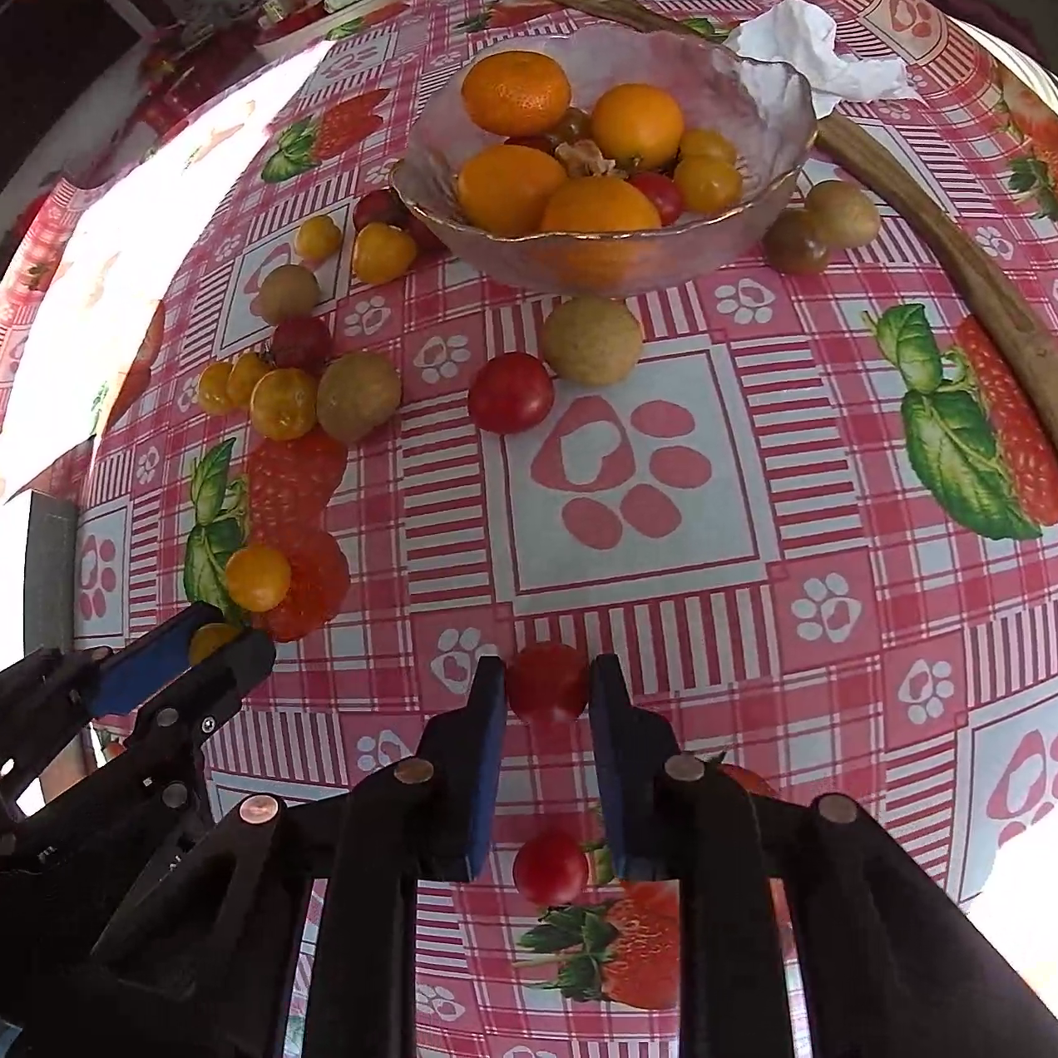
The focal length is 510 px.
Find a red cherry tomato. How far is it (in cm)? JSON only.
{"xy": [513, 388], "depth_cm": 12.8}
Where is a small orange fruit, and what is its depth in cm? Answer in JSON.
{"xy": [633, 121], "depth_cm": 12.4}
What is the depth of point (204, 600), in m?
0.161
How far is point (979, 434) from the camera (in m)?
0.112
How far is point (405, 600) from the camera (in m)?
0.143
